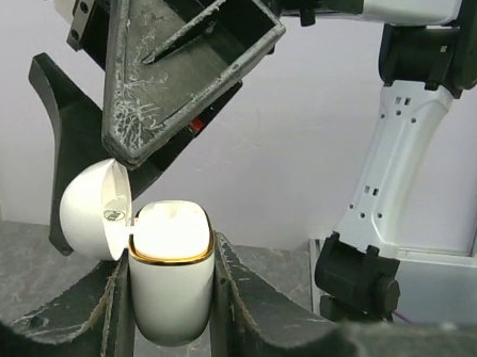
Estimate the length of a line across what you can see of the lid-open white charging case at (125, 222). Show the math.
Real span ≈ 4.0 cm
Endpoints: (66, 190), (197, 260)
Span in the image = √((197 − 66)² + (260 − 190)²) = 149 px
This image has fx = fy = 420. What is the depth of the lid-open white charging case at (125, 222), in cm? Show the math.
Depth = focal length × real span ÷ span in the image = 420 × 4.0 ÷ 149 = 11.3 cm
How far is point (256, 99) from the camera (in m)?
0.761
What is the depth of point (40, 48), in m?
0.838
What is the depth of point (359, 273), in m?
0.462
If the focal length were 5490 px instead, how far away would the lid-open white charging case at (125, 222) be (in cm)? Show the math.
Depth = focal length × real span ÷ span in the image = 5490 × 4.0 ÷ 149 = 147.4 cm
